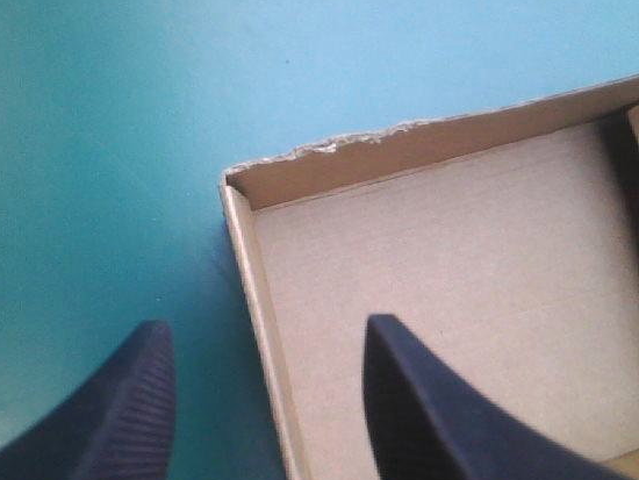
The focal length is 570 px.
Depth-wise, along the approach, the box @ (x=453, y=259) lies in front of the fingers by 18.4 cm.
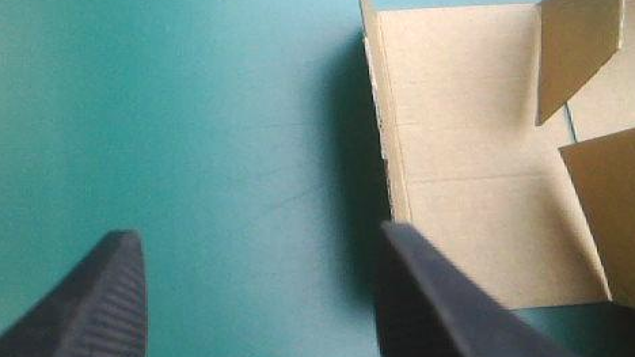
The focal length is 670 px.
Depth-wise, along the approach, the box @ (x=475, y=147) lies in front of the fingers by 24.7 cm.
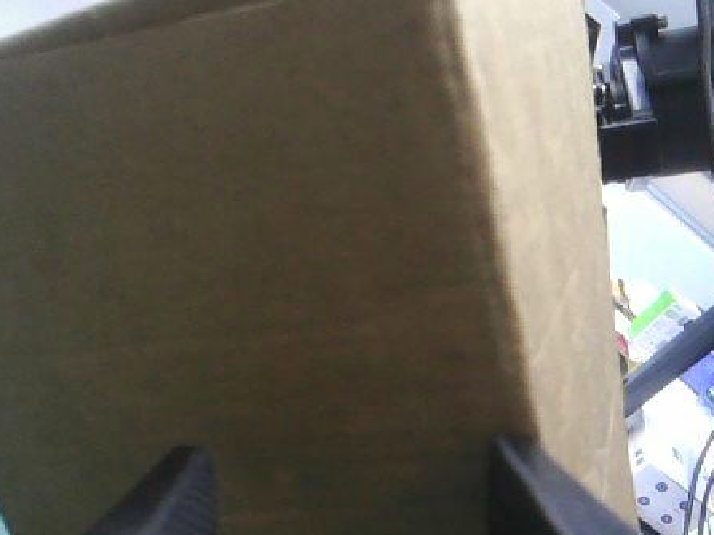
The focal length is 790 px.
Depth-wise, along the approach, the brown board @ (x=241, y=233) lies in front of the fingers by 0.7 cm.
